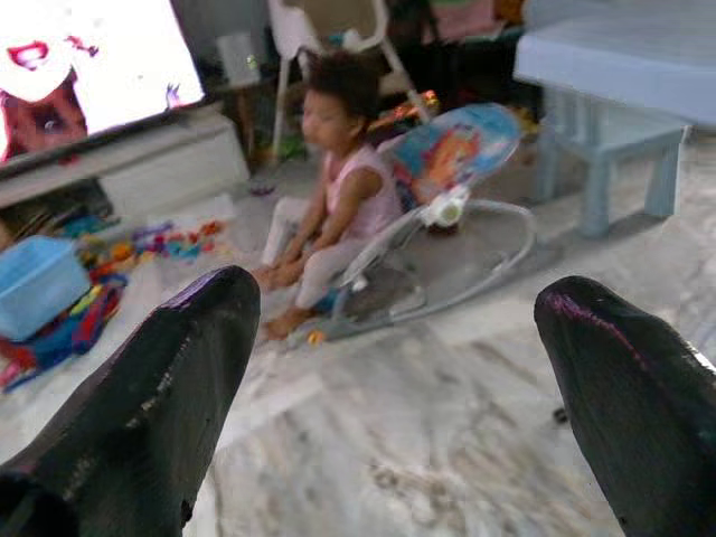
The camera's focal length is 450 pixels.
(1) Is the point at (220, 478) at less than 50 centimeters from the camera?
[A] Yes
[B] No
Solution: [B]
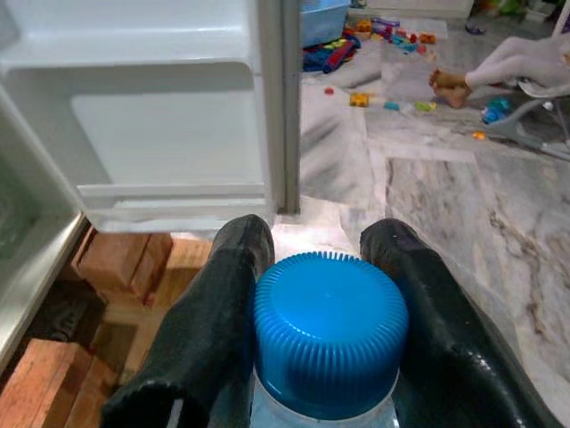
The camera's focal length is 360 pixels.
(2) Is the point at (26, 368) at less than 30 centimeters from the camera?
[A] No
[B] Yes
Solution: [A]
